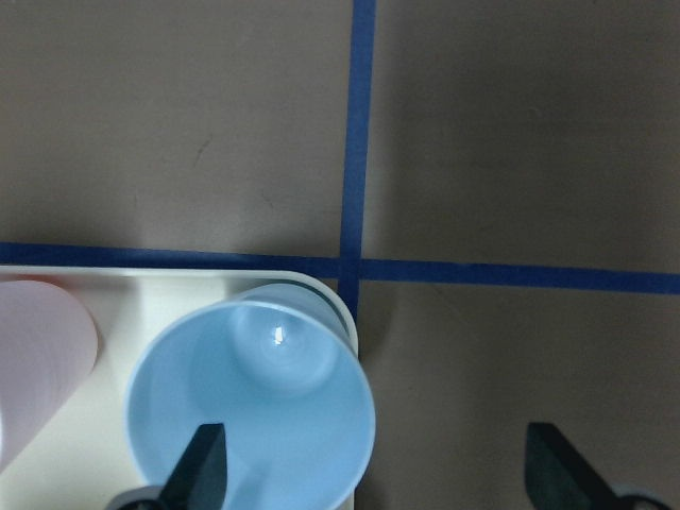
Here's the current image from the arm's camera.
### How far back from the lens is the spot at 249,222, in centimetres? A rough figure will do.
It's roughly 23 centimetres from the lens.

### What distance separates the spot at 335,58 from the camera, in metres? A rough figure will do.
Roughly 0.22 metres.

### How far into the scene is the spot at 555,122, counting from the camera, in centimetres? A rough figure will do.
Approximately 22 centimetres.

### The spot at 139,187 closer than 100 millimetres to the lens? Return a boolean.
false

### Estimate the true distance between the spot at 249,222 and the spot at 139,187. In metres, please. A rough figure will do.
Straight line: 0.05 metres.

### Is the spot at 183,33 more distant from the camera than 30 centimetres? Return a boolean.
false

